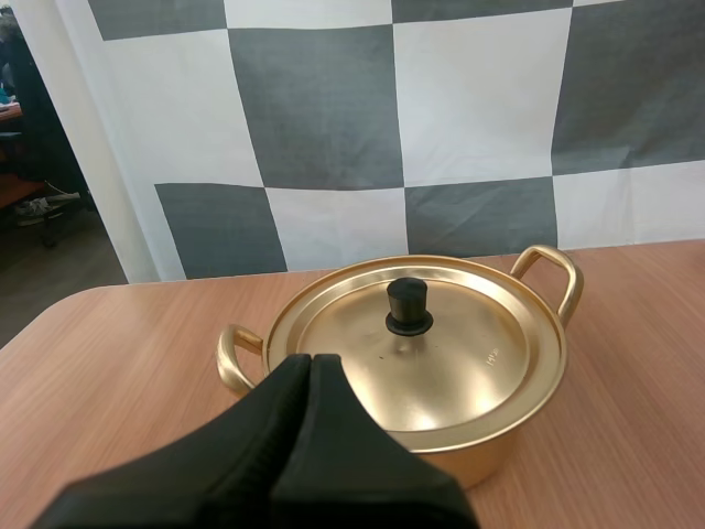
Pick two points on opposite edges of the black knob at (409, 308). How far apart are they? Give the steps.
Actual size ≈ 3.3 cm
Edge pixels: (409, 277), (409, 335)
Apparent size = 335 − 277 = 58 px
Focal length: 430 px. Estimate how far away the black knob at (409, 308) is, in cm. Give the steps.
Depth = focal length × actual size ÷ apparent size = 430 × 3.3 ÷ 58 = 24.5 cm
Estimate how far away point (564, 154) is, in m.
0.438
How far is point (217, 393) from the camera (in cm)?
32.0
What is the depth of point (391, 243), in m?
0.468
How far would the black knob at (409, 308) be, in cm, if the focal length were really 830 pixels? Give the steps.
Depth = focal length × actual size ÷ apparent size = 830 × 3.3 ÷ 58 = 47.2 cm
